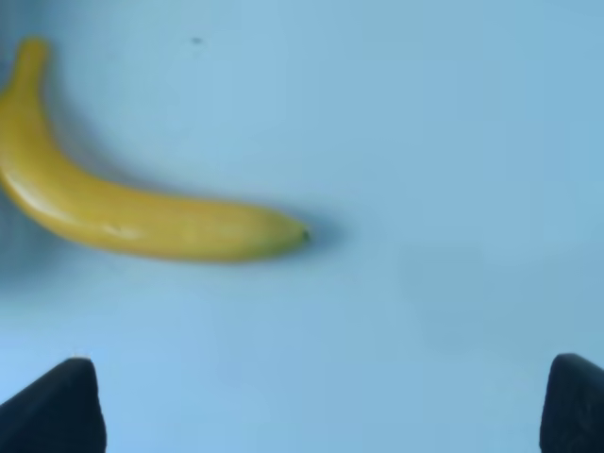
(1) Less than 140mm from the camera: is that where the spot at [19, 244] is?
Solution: No.
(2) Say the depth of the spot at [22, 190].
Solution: Around 300mm.
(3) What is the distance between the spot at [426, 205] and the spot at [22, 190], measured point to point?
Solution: Around 213mm.
